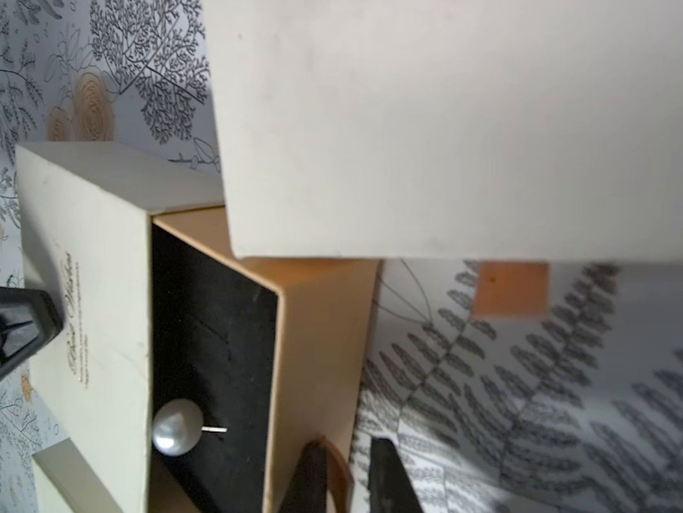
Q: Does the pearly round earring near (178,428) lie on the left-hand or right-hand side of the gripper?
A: left
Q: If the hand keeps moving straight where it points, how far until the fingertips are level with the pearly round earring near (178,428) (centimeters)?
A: 2 centimeters
